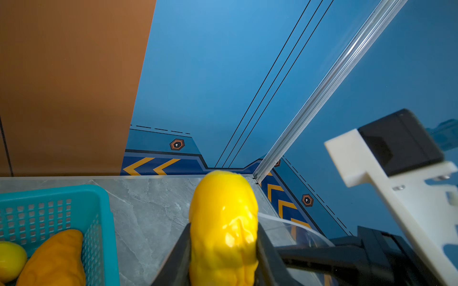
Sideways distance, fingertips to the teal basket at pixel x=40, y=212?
left: 29.9 cm

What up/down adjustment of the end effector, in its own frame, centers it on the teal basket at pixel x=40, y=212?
down: 12.9 cm

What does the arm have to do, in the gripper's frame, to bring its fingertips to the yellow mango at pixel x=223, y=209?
left: 0.1 cm / up: 2.5 cm / back: 0.7 cm

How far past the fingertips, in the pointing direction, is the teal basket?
12.0 cm

